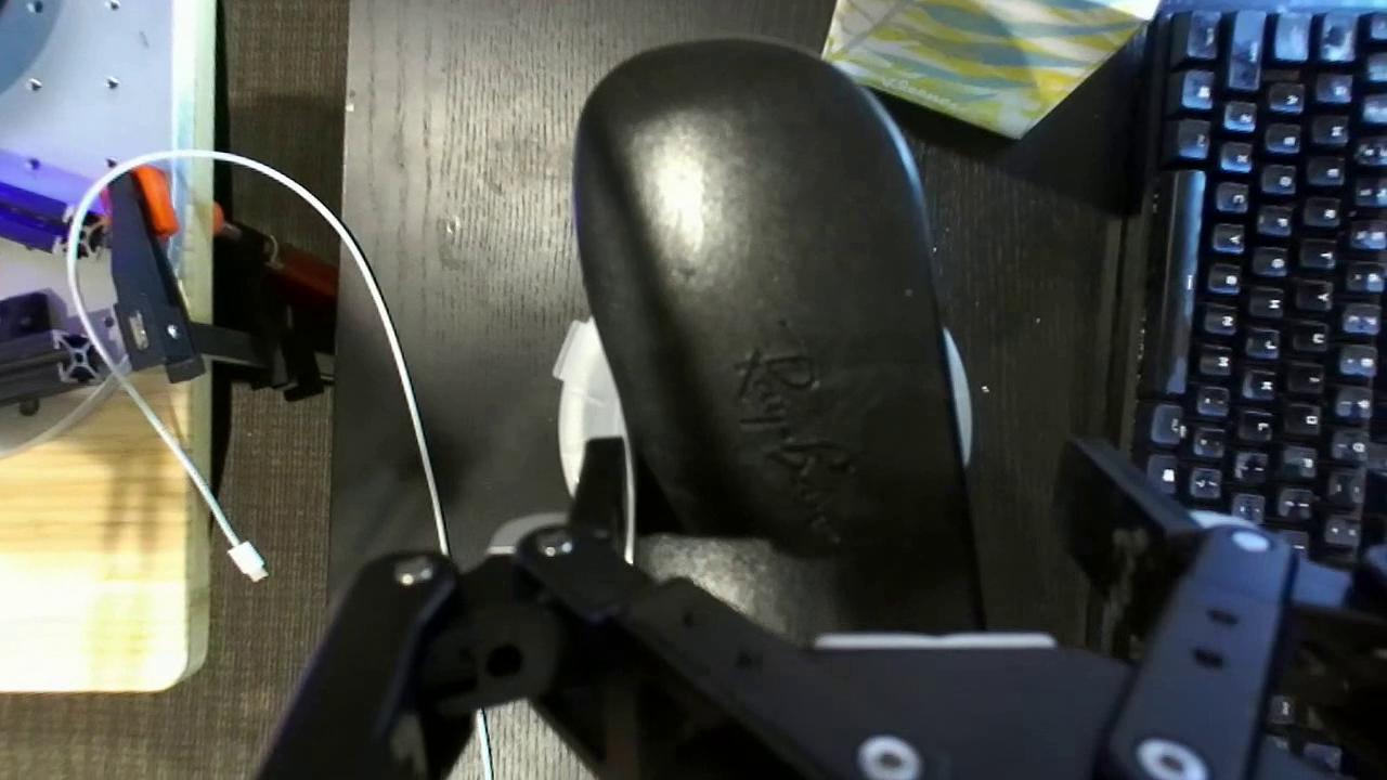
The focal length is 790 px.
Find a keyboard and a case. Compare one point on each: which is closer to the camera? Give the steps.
Keyboard: at (1270, 272), depth ≈ 36.5 cm
Case: at (757, 259), depth ≈ 14.3 cm
Depths: 14.3 < 36.5
Closer to the camera: case
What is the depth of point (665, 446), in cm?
15.1
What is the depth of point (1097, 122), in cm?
40.6
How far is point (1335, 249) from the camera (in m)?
0.36
